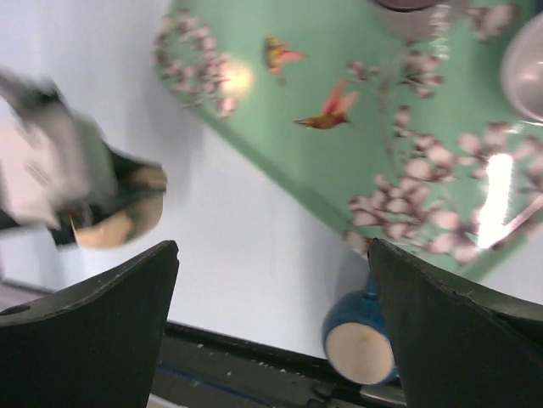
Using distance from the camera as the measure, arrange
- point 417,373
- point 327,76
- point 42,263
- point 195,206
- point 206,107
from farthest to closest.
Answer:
1. point 42,263
2. point 195,206
3. point 206,107
4. point 327,76
5. point 417,373

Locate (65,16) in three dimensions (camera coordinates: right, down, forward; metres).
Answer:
(-0.320, -0.289, 0.501)

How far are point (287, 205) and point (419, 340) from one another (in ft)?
0.973

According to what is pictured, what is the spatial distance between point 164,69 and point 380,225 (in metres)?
0.334

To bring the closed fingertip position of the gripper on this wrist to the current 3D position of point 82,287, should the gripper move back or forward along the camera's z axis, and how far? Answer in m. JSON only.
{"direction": "back", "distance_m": 0.059}

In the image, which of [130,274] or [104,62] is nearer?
[130,274]

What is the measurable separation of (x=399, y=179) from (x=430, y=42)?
12.5 centimetres

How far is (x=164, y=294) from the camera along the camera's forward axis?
0.129 meters

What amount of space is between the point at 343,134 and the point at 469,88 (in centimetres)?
11.7

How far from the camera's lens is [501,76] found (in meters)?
0.274

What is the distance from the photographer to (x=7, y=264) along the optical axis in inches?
28.33

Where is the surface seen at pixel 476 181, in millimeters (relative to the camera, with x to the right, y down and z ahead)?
(180, -22, 295)

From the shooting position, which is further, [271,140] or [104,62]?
[104,62]

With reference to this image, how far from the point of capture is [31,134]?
0.575ft

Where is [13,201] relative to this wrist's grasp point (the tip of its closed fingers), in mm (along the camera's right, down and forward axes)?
(-165, -20, 59)

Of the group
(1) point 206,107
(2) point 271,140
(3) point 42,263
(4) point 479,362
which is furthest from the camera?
(3) point 42,263

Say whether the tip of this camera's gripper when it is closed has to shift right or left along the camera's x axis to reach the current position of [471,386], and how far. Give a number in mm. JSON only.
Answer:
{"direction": "right", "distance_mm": 45}

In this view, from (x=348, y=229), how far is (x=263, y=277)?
0.132m

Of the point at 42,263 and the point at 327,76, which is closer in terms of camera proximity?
the point at 327,76

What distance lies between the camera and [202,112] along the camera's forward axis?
1.363 ft

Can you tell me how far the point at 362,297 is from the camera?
32.6cm

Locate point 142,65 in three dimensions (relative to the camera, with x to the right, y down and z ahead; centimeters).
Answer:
(-18.2, -19.1, 45.0)

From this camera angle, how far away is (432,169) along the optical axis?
30.9 cm

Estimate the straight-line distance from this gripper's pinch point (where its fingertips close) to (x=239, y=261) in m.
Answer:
0.292

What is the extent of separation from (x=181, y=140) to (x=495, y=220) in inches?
14.51

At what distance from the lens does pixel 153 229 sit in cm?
49.4

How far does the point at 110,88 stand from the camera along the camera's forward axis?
48.5cm
